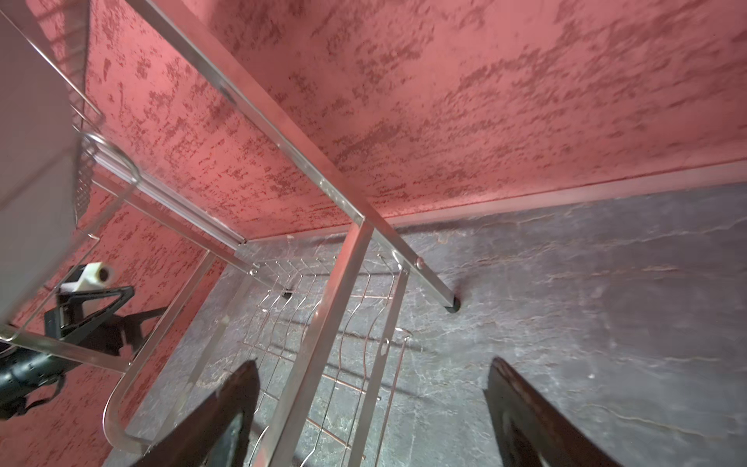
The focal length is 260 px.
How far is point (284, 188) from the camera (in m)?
0.482
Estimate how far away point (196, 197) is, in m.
0.686
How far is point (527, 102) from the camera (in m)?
0.223
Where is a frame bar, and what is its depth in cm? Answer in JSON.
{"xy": [291, 411], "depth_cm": 12.7}
